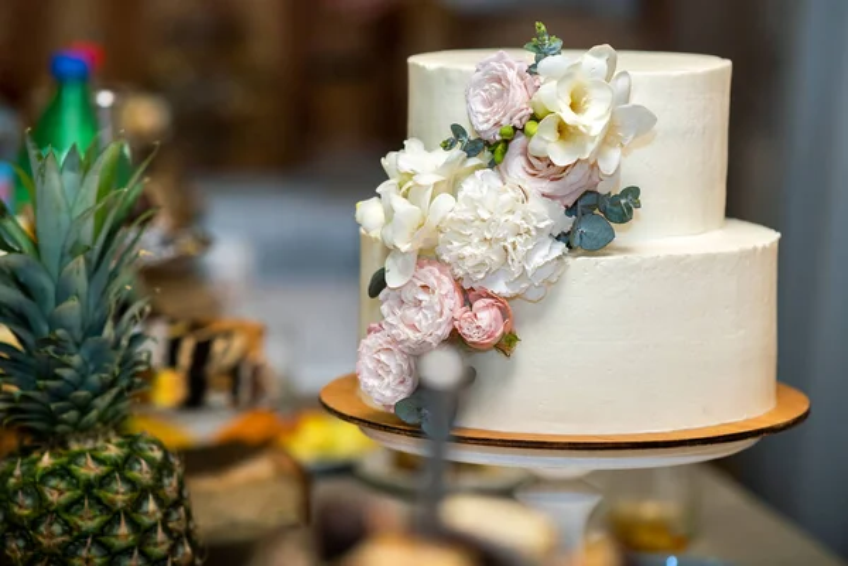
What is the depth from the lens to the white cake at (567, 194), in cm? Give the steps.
Edge pixels: (359, 240), (778, 240)
True size parallel to the image plane ≈ 21.3 cm
Size in the image = 778 - 359 = 419 px
Focal length ≈ 2170 px
Distance from the camera = focal length × true size / size in the image = 2170 × 21.3 / 419 = 110.3 cm
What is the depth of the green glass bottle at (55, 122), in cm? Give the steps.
Edge pixels: (70, 49), (17, 211)
True size parallel to the image plane ≈ 12.5 cm
Size in the image = √((70 - 17)² + (211 - 49)²) = 170 px
Distance from the camera = focal length × true size / size in the image = 2170 × 12.5 / 170 = 159.6 cm
